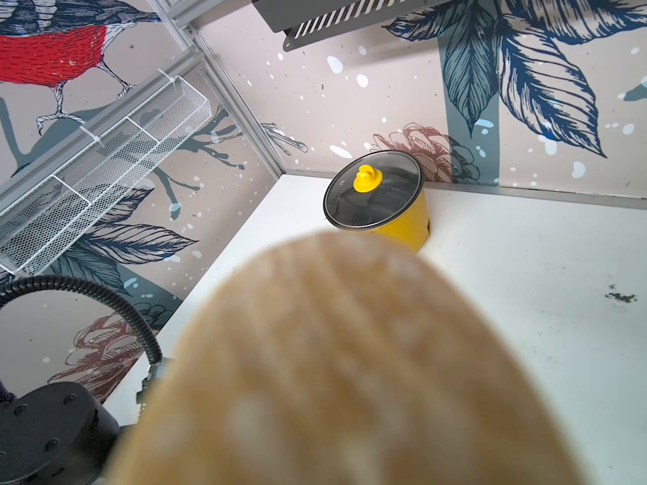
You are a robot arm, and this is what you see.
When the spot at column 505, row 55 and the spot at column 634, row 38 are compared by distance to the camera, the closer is the spot at column 634, row 38.
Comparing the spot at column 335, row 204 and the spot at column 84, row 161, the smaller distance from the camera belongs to the spot at column 335, row 204.
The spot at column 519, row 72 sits 36 centimeters from the camera.
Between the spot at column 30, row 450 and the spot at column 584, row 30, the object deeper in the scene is the spot at column 584, row 30.
